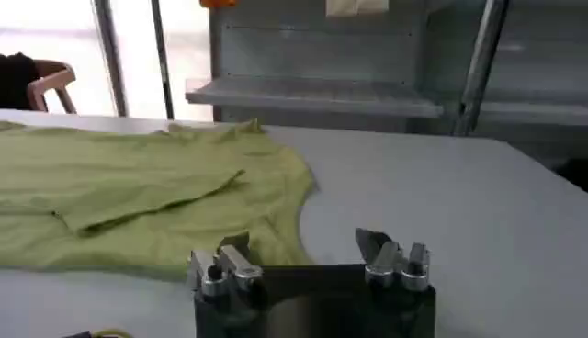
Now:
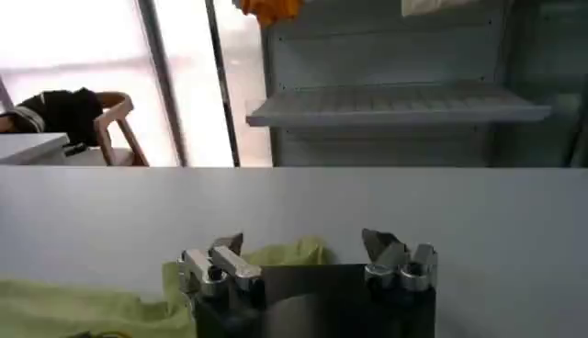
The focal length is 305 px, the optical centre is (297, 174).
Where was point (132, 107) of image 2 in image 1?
[74, 78]
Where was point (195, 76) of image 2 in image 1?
[144, 54]
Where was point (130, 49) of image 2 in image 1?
[78, 23]
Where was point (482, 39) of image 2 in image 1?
[404, 48]
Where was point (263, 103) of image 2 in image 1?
[206, 84]
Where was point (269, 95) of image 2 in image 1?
[215, 77]
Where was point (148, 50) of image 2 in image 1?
[96, 26]
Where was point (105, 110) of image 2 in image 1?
[43, 76]
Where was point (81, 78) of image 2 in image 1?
[17, 42]
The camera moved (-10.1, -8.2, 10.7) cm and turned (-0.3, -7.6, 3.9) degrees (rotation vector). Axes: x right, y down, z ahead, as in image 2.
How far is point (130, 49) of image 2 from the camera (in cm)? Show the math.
Same point in image 1: (78, 23)
Lens distortion: small
Corrected for the turn = (78, 23) rotated by (0.3, 7.6, -3.9) degrees = (125, 46)
Disparity in x = 125 - 130 = -5 px, too small to triangulate
Depth ≈ 169.2 cm
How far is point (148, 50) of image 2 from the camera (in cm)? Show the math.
Same point in image 1: (96, 26)
Lens distortion: small
Corrected for the turn = (96, 26) rotated by (0.3, 7.6, -3.9) degrees = (141, 47)
Disparity in x = 141 - 148 = -7 px, too small to triangulate
Depth ≈ 166.7 cm
